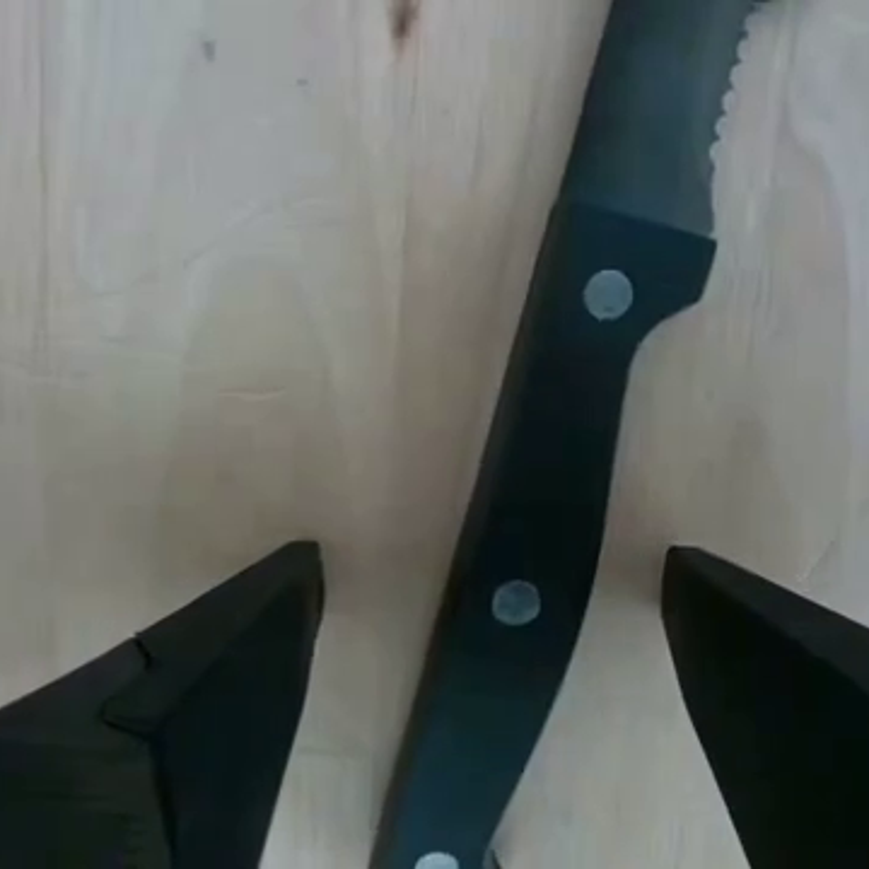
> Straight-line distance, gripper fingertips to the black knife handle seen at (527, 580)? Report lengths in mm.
Approximately 11 mm.
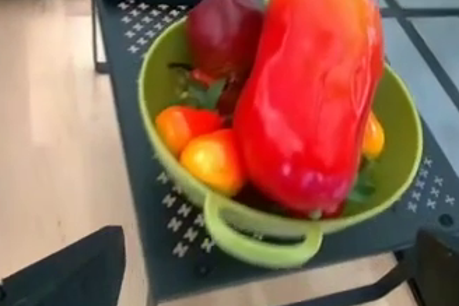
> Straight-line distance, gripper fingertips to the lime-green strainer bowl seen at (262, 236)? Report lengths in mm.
Approximately 90 mm.
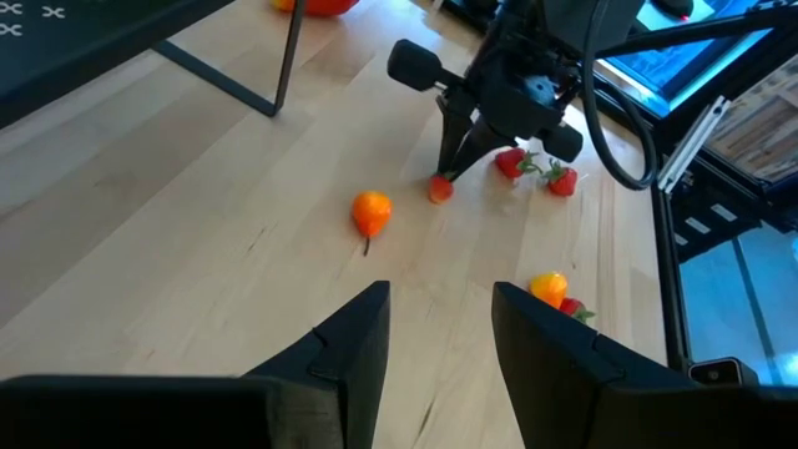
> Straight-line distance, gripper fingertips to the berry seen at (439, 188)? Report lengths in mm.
Approximately 282 mm.
